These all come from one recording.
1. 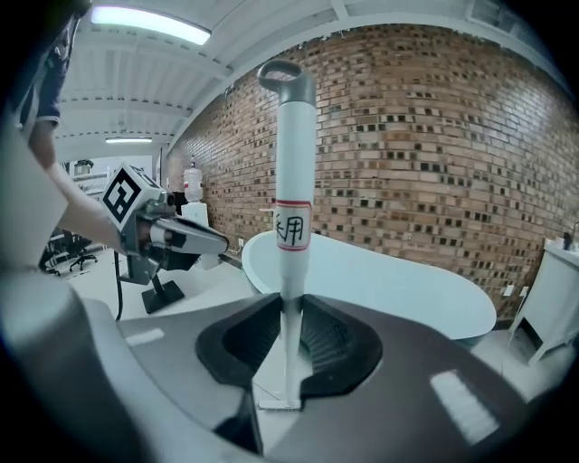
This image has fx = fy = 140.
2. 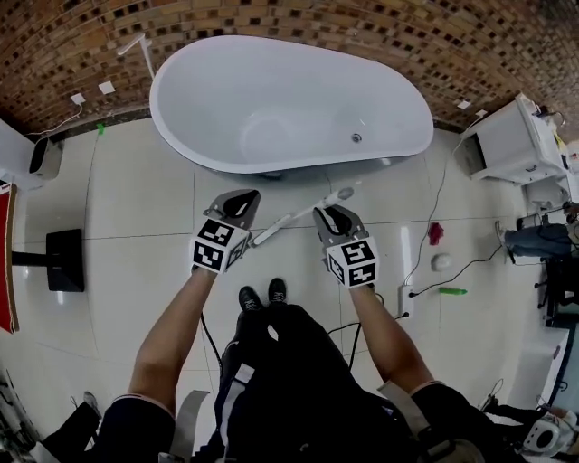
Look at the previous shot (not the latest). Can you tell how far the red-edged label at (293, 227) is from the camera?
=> ~9.0 cm
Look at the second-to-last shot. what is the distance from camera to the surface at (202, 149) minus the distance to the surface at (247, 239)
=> ~26.6 cm
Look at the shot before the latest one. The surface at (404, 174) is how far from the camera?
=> ~62.4 cm
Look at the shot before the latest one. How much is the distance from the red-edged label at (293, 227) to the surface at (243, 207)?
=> ~143.1 cm
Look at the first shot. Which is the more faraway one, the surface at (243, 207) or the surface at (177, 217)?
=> the surface at (243, 207)
